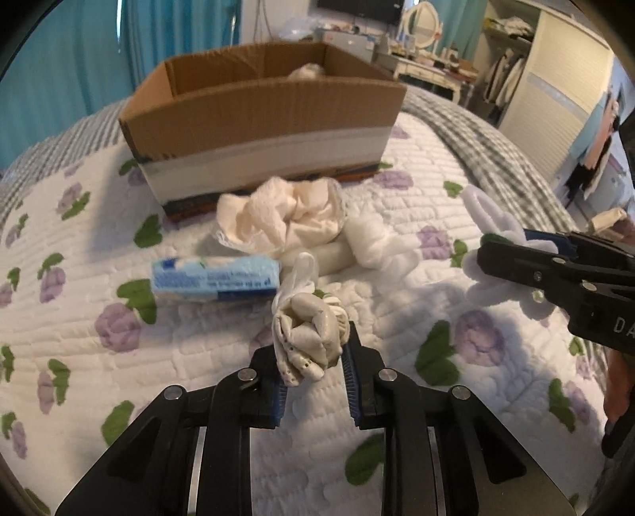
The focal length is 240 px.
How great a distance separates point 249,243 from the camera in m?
0.148

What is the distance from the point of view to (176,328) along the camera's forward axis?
0.148 metres

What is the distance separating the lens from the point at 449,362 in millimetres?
129

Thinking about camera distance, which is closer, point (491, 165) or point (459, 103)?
point (491, 165)

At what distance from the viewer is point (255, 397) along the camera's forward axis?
2.78 inches

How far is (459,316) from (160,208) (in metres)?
0.272

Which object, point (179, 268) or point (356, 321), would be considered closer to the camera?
point (179, 268)

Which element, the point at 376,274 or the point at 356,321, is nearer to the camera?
the point at 356,321

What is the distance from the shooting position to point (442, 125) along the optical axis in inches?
14.22

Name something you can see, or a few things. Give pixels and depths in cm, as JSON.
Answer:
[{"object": "cardboard box", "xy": [261, 106], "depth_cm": 13.3}, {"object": "blue tissue pack", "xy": [216, 275], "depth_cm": 11.9}, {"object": "crumpled cream cloth", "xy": [286, 216], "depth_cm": 16.6}]

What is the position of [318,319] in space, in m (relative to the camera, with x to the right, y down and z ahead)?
(0.001, 0.017, 0.080)

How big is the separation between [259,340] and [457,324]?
0.134 metres

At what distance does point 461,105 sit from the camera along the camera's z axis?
1643 mm

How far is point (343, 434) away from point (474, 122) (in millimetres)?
589

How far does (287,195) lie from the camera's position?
0.166 metres

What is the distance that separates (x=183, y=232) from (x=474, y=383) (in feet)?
0.800

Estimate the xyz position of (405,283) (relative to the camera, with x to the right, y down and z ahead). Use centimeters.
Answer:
(6.8, 1.3, 17.5)

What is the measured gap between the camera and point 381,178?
24.7 cm
